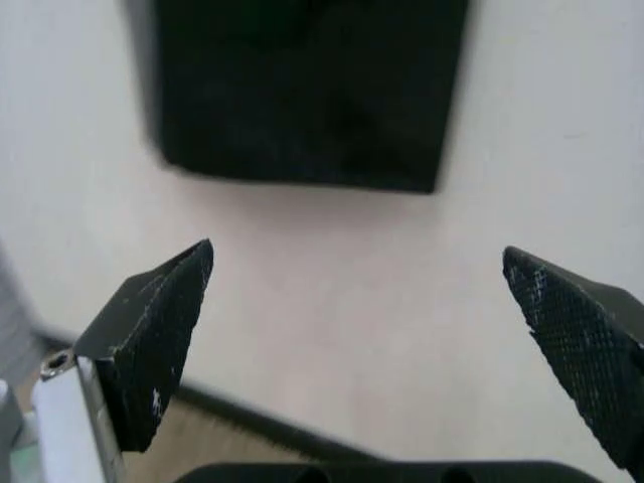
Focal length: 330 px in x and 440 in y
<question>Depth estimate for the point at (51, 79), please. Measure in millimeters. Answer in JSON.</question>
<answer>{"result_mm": 369}</answer>
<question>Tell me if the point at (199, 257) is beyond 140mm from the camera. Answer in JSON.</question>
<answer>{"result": false}</answer>
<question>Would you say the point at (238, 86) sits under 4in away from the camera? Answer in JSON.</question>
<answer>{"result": false}</answer>
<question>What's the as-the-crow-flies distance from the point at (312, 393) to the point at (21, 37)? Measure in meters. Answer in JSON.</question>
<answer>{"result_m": 0.476}</answer>
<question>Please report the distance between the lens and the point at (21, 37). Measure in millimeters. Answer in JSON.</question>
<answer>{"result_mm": 357}</answer>
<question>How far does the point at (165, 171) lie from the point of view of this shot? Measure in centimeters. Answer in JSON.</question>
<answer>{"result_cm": 37.6}</answer>
